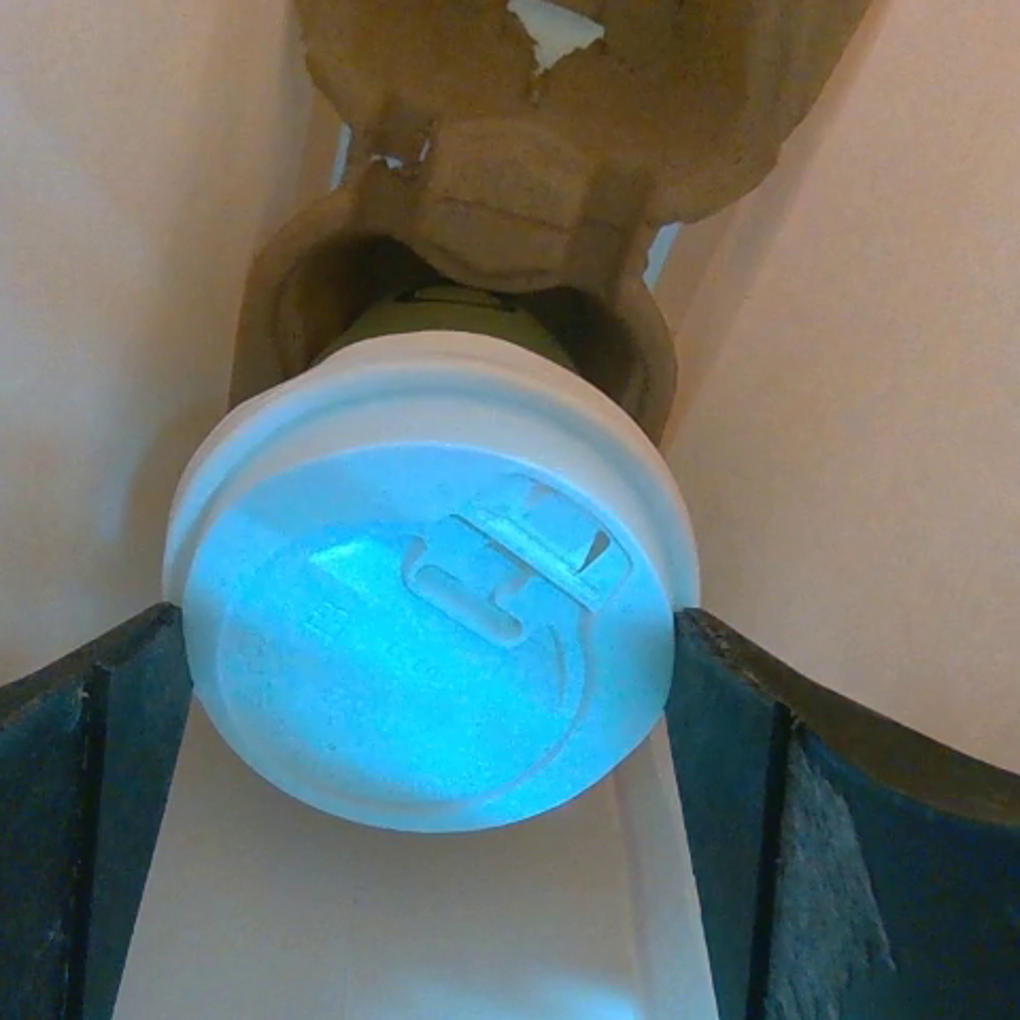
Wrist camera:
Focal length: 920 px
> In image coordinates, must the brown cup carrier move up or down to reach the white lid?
down
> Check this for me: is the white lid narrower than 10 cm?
yep
